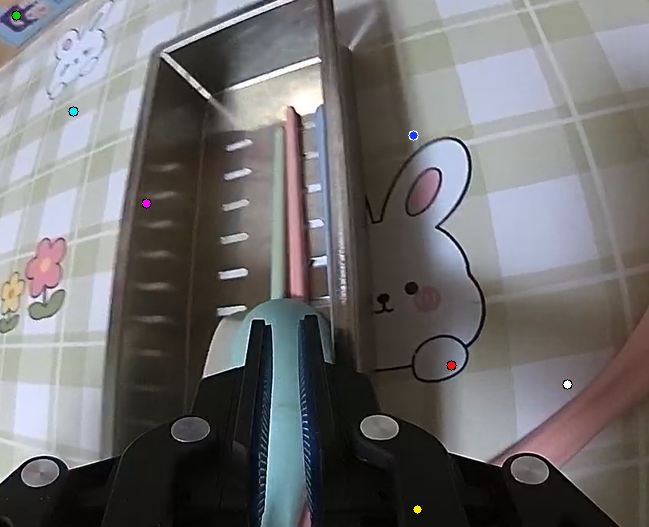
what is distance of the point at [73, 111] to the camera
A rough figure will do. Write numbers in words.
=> Thirty centimetres.
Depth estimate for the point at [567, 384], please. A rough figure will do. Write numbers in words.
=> Thirteen centimetres.
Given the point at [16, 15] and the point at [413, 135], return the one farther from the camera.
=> The point at [16, 15].
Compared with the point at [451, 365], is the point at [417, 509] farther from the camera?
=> No.
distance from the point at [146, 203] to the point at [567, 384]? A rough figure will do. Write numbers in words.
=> Seventeen centimetres.
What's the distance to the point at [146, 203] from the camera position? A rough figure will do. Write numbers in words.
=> Nineteen centimetres.
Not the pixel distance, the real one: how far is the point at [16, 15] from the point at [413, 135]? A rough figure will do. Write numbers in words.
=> Fifty-four centimetres.
